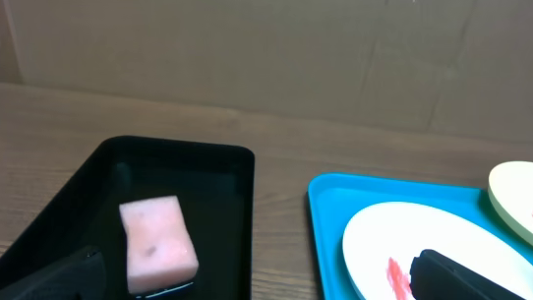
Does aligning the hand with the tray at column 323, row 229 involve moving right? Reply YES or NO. YES
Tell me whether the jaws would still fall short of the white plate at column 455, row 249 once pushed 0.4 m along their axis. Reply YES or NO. NO
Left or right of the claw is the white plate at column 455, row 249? Right, that's it.
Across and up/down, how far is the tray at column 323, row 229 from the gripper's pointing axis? To line the gripper up with the tray at column 323, row 229 in its own frame, it should move 7.0 cm right and 16.1 cm down.
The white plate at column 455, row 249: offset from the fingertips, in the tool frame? It's 21.1 cm right, 17.2 cm down and 19.0 cm forward.
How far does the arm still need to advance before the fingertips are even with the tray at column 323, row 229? The tray at column 323, row 229 is 21.0 cm ahead.
